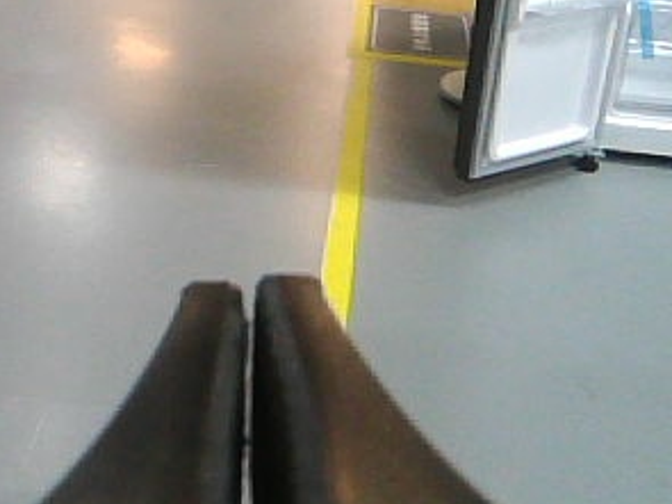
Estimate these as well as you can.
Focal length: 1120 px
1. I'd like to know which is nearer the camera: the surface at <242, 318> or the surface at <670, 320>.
the surface at <242, 318>
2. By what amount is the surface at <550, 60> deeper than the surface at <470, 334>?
0.37m
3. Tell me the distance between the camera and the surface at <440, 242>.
2.09m
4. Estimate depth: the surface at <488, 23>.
2.09m
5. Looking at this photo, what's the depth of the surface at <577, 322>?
1.91m
